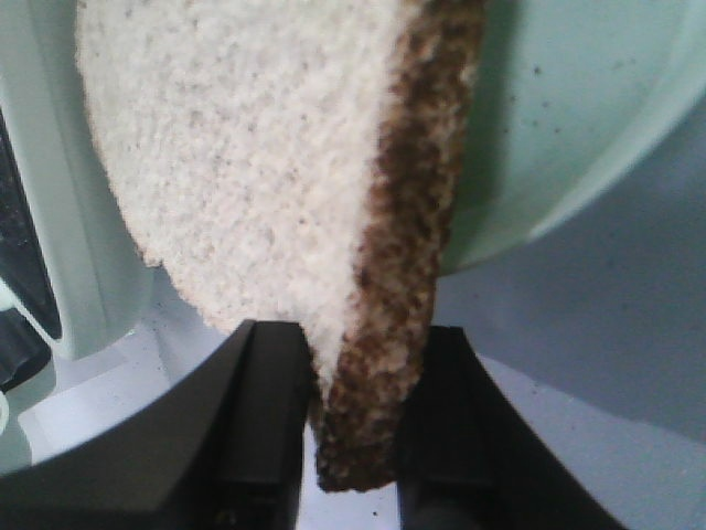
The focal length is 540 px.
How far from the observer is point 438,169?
0.080 meters

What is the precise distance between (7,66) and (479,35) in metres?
0.156

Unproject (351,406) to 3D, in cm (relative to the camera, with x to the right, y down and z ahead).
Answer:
(0.0, 2.9, 9.3)

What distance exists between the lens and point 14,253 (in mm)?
239

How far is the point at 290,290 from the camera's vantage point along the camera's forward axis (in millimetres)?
114

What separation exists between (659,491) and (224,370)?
0.094 m

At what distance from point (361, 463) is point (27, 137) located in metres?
0.151

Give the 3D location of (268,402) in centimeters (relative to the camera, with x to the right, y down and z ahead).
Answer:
(-1.4, 2.6, 8.8)

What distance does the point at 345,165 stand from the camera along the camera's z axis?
0.088 metres

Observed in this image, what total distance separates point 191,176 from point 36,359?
150 millimetres

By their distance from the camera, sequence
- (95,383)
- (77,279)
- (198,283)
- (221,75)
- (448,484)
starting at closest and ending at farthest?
1. (448,484)
2. (221,75)
3. (198,283)
4. (77,279)
5. (95,383)

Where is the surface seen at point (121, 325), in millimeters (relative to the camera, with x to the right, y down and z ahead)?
(-94, 34, 221)

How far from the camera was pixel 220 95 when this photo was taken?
4.65 inches

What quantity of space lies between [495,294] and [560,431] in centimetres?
3.5

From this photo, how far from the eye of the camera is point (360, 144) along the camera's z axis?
8.3 cm

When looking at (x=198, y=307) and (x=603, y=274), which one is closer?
(x=603, y=274)

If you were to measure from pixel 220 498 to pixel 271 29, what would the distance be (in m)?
0.077

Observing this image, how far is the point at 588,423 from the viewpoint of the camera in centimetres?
12.1

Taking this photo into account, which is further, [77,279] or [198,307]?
[77,279]

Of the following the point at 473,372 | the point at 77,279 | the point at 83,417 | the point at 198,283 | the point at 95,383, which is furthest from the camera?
the point at 83,417

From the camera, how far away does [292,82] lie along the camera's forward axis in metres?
0.097

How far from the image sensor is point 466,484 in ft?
0.239

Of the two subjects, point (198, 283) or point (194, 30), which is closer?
point (194, 30)
